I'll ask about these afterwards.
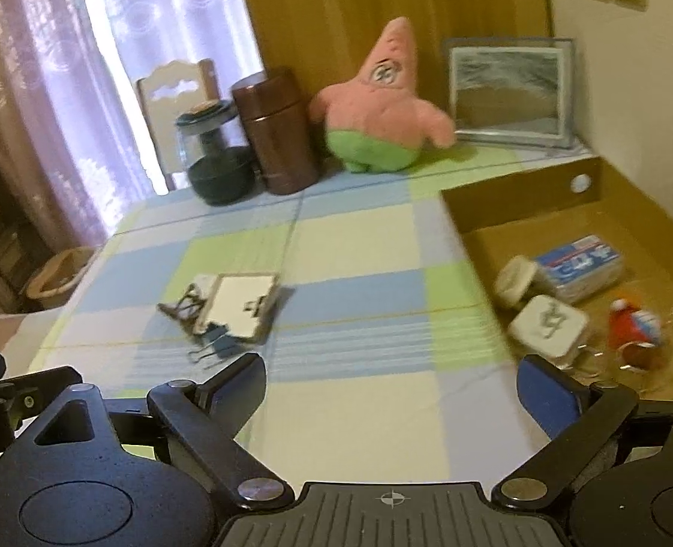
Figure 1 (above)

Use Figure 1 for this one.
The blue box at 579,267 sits 14.8 in from the camera.
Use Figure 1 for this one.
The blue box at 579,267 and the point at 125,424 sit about 15.7 in from each other.
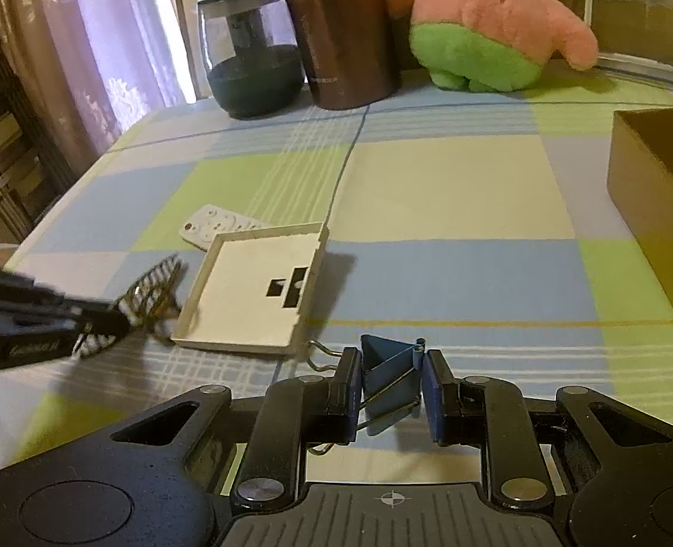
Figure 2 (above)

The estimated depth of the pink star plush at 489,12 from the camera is 14.1 in.
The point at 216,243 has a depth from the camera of 12.1 in.
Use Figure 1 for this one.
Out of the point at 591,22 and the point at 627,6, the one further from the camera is the point at 591,22.
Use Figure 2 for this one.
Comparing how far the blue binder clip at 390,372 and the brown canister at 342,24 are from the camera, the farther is the brown canister.
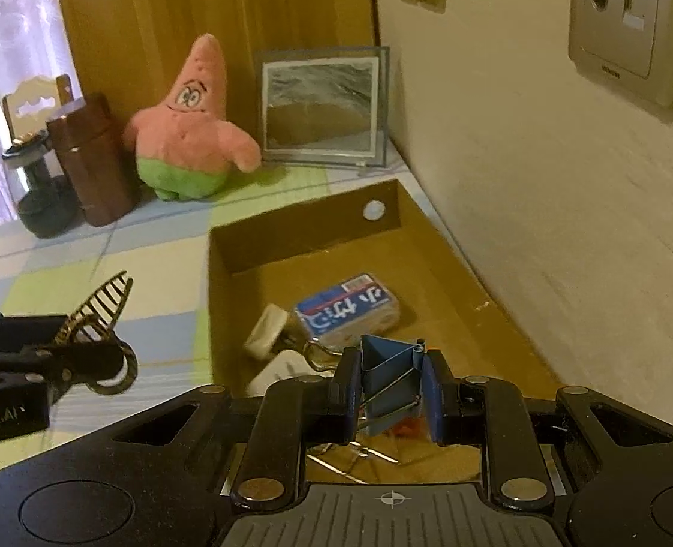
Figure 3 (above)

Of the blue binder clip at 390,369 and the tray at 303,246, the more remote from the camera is the tray.
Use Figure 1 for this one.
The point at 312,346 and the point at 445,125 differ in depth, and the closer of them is the point at 312,346.
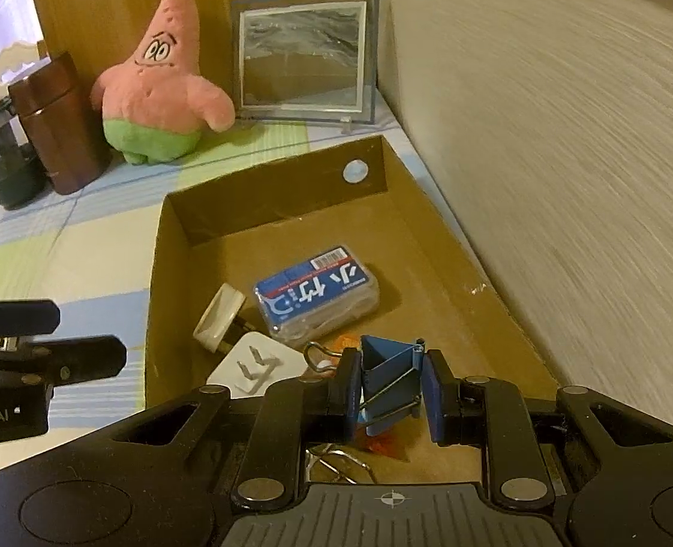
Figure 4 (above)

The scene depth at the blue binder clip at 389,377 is 5.5 in.
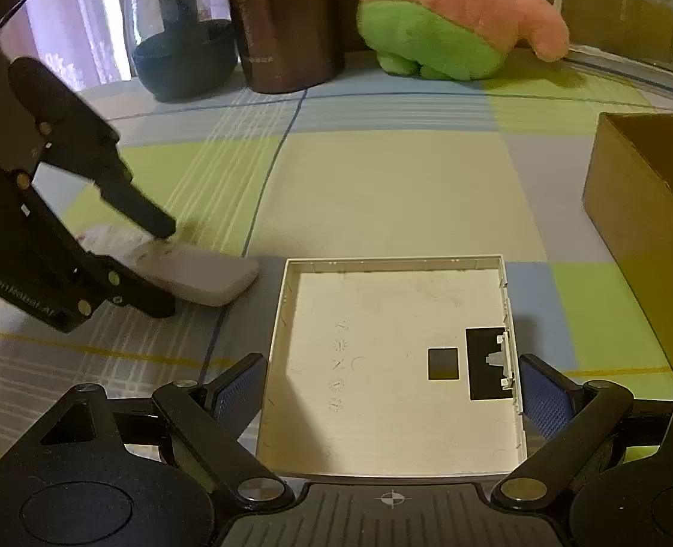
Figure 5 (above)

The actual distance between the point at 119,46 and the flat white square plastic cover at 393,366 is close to 62.0 in.
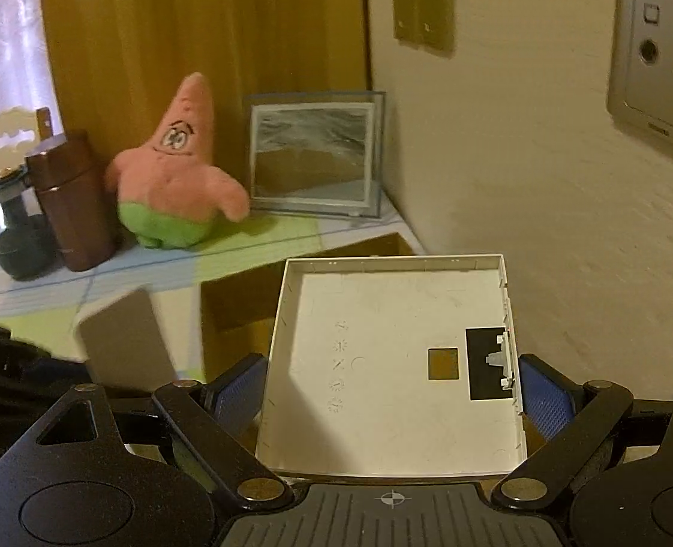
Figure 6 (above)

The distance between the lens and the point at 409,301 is 6.2 in.
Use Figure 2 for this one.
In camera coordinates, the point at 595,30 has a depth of 15.7 in.
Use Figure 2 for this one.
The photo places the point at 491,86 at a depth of 16.5 in.
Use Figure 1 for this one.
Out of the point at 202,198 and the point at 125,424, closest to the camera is the point at 125,424.
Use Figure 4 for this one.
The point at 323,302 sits 12.3 in from the camera.
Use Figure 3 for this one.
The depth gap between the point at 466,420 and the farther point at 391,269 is 14.8 in.
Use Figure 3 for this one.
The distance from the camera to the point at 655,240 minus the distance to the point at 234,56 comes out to -18.1 in.
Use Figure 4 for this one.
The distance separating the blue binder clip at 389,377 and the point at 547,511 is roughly 3.5 in.
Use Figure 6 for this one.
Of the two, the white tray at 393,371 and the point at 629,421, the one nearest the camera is the point at 629,421.
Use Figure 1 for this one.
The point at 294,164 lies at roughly 27.6 in from the camera.
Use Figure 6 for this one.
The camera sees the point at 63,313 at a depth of 20.6 in.
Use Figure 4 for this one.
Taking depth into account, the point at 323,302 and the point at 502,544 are 10.6 in apart.
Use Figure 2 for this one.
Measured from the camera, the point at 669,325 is 7.4 in away.
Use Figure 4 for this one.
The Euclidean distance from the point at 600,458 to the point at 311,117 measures 22.2 in.
